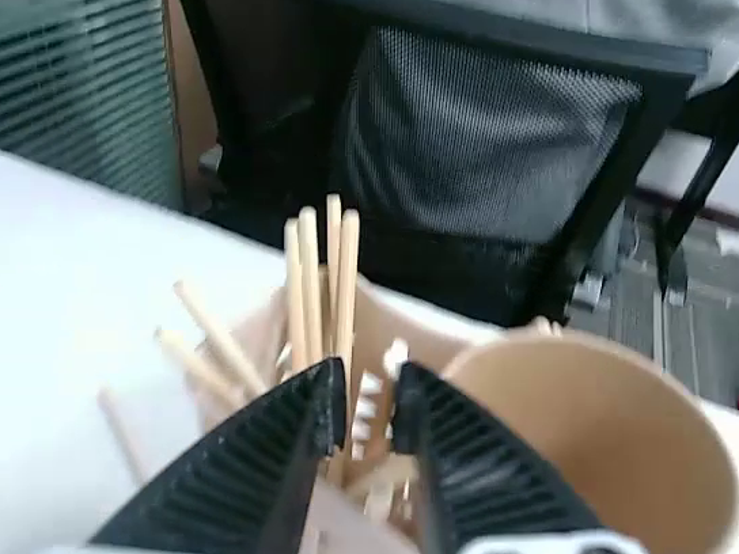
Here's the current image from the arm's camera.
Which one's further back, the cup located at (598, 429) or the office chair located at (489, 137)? the office chair
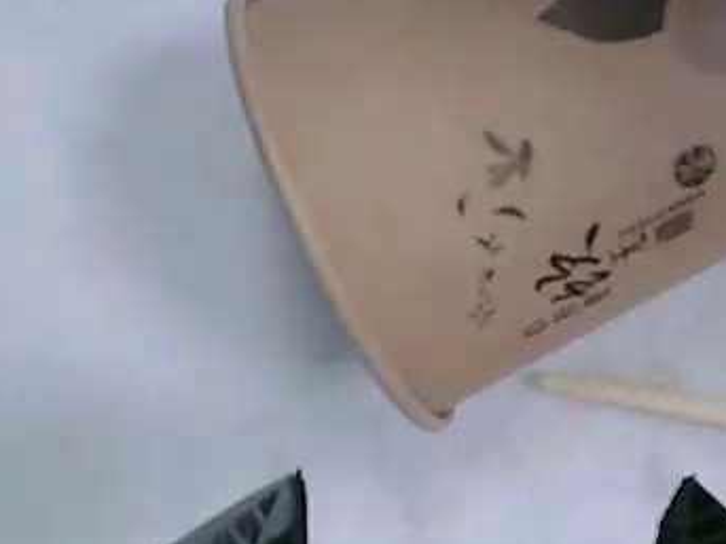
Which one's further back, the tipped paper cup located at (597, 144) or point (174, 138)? point (174, 138)
